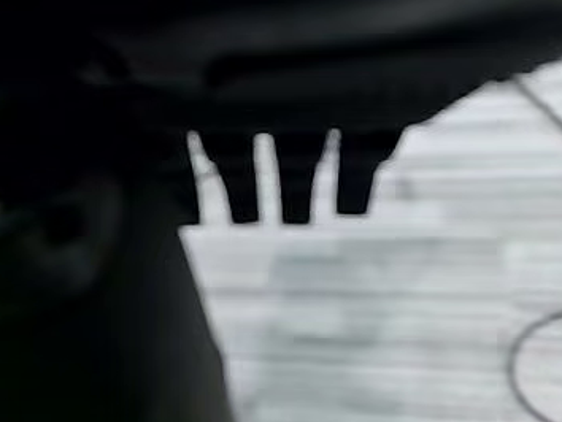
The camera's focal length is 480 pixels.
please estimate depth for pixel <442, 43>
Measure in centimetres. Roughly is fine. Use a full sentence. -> Pixel <442, 43> appears at a camera distance of 5 cm.
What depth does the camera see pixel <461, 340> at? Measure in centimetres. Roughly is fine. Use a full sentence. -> Measured from the camera, pixel <461, 340> is 58 cm away.
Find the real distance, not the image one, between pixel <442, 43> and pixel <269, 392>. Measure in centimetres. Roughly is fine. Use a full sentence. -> The distance separating pixel <442, 43> and pixel <269, 392> is roughly 60 cm.
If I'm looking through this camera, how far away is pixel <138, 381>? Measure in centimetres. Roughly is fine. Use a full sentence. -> Pixel <138, 381> sits 7 cm from the camera.
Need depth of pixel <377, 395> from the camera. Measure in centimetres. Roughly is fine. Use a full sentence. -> Along the camera's viewing axis, pixel <377, 395> is 57 cm out.
